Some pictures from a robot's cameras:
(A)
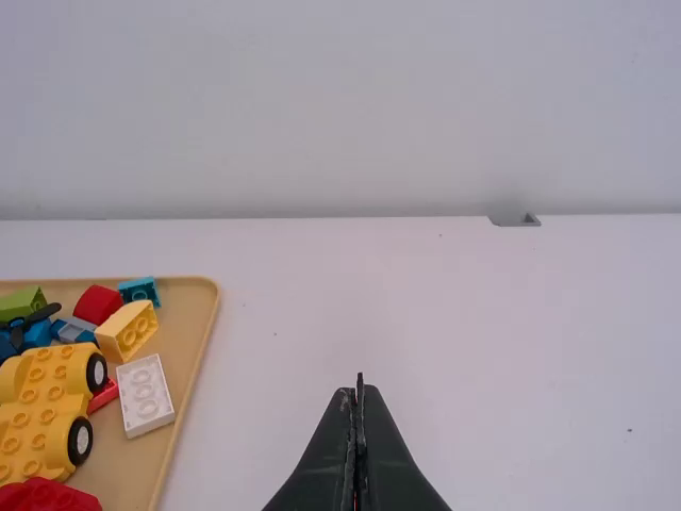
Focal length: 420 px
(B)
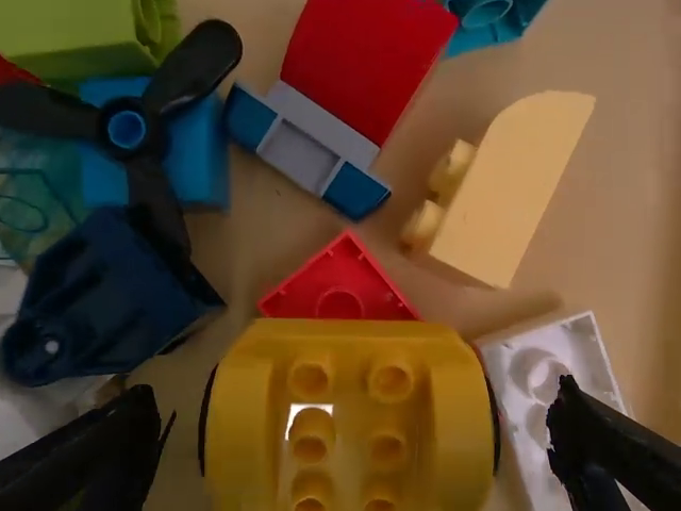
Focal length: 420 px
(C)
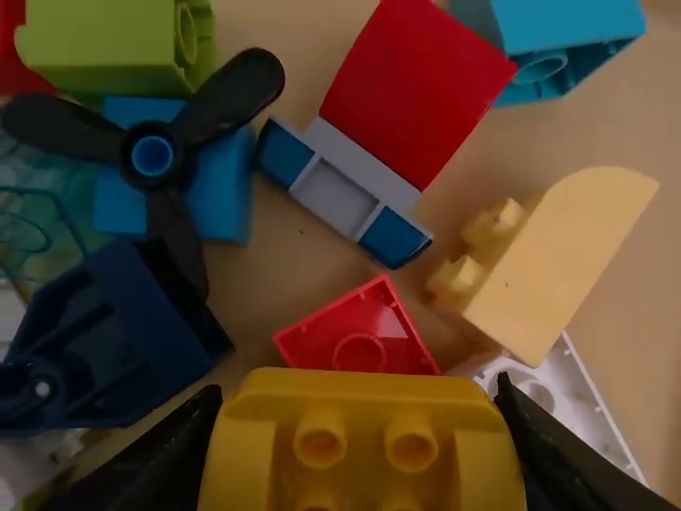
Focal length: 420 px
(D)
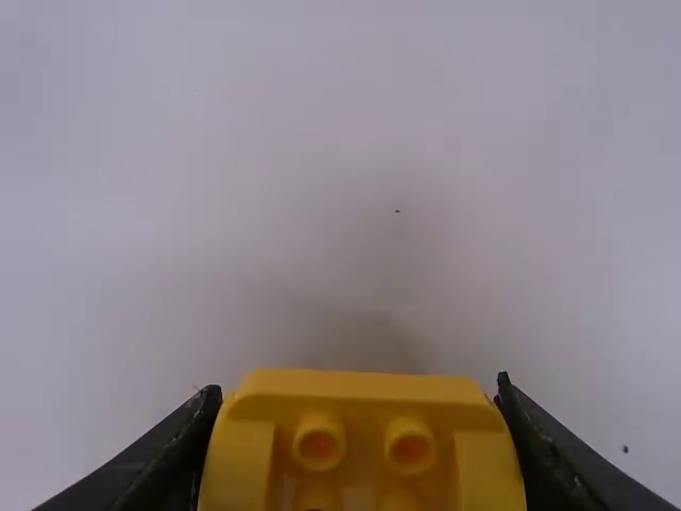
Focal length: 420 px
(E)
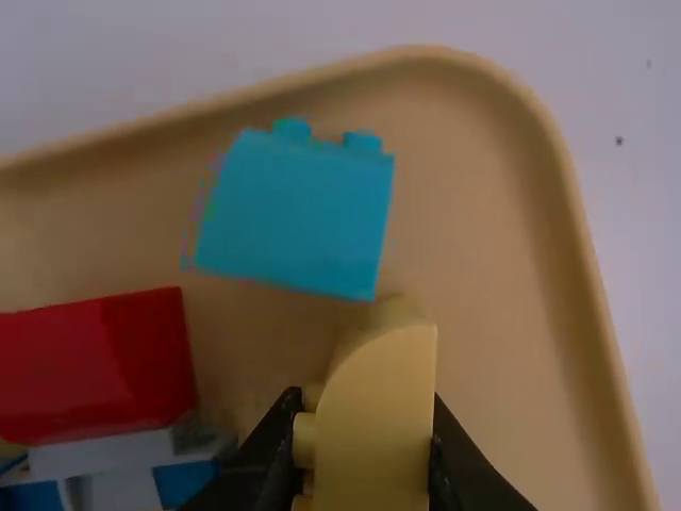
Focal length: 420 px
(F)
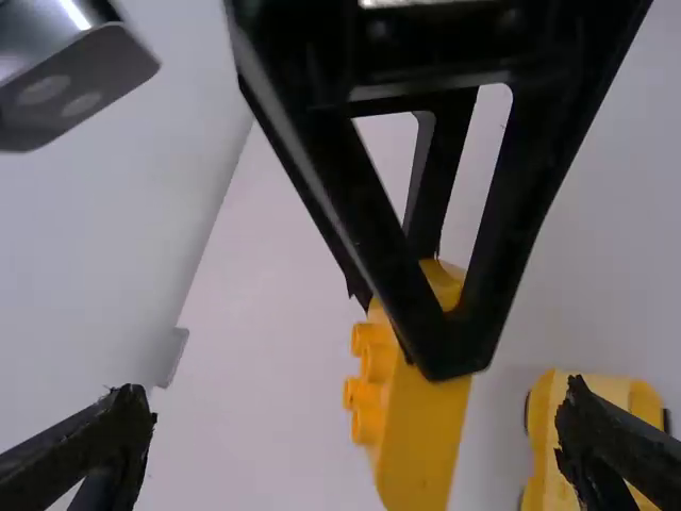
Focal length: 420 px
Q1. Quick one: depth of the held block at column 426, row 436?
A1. roughly 96mm

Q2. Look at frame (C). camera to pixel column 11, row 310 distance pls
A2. roughly 106mm

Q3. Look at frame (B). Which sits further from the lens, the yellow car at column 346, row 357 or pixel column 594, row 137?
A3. pixel column 594, row 137

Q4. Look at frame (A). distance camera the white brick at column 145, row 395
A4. roughly 303mm

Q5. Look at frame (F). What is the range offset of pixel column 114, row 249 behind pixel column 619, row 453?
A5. roughly 375mm

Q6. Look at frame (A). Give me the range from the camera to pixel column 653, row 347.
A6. roughly 368mm

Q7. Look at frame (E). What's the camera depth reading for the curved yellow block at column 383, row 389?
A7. roughly 72mm

